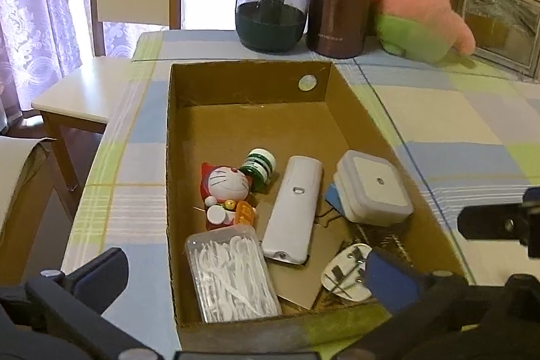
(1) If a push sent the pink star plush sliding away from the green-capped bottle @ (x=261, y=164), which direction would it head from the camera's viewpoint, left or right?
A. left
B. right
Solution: B
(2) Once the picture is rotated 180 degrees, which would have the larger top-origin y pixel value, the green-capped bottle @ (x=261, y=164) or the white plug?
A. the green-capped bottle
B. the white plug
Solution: A
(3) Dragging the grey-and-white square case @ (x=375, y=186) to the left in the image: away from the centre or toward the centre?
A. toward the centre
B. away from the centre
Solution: A
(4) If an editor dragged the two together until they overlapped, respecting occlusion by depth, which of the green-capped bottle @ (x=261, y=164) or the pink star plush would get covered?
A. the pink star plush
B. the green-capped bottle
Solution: A
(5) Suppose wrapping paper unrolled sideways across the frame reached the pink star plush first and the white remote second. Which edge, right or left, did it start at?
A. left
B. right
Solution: B
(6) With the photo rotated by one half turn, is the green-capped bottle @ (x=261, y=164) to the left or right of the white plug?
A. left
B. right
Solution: B
